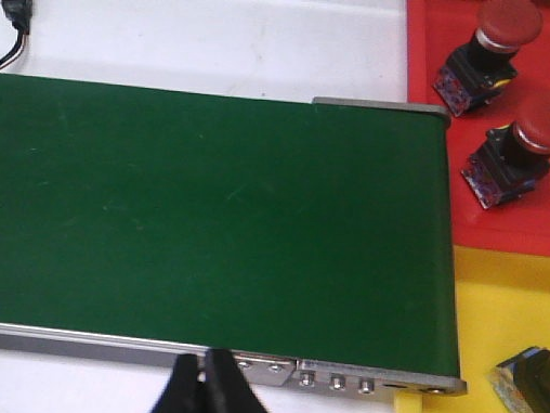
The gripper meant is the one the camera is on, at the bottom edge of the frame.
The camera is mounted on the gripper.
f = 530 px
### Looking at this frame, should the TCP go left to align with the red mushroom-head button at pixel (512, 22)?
no

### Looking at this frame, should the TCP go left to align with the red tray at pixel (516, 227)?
no

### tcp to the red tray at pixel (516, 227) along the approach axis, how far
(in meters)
0.234 meters

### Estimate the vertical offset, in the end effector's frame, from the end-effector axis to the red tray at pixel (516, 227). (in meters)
0.039 meters down

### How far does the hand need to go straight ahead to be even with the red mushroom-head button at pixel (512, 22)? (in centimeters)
24.8 centimeters

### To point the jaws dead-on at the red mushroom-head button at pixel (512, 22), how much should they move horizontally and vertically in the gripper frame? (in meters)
0.179 meters right; 0.084 meters up

